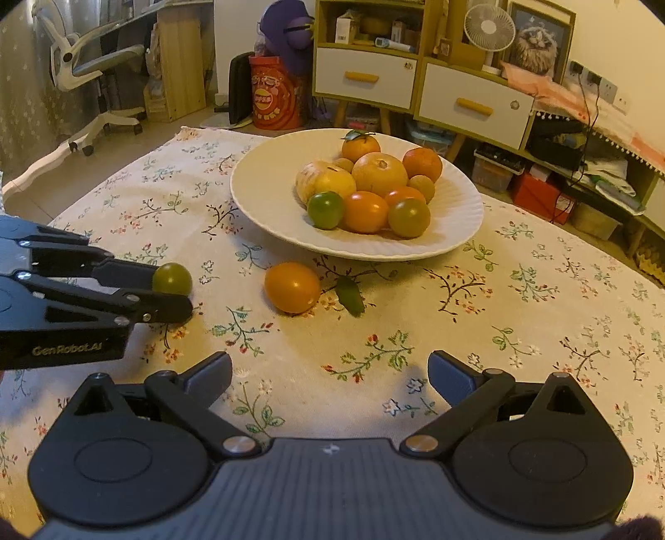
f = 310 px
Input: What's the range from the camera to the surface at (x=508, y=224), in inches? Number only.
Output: 10.9
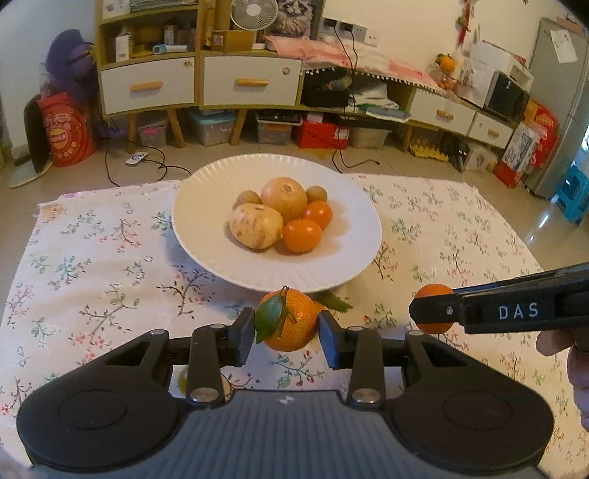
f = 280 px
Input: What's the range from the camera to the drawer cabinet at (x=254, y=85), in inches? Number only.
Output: 34.3
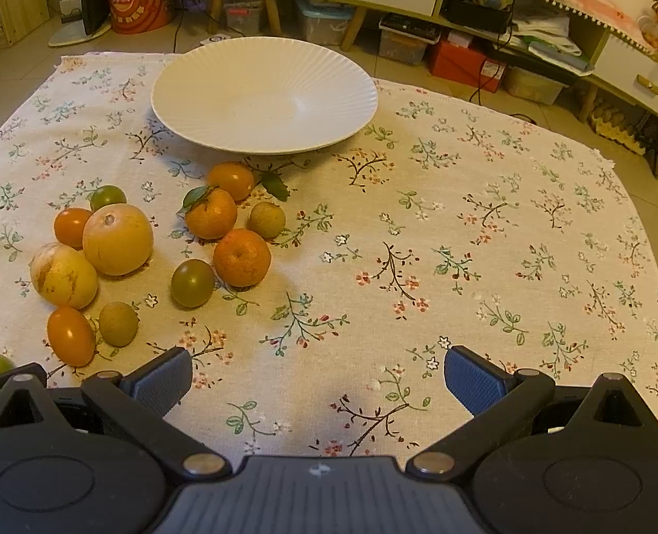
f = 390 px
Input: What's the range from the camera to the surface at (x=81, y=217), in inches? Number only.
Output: 9.6
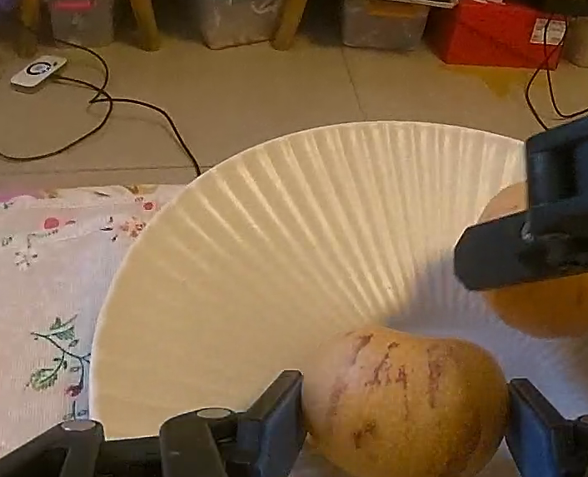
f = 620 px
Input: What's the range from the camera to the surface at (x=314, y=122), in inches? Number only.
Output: 34.2
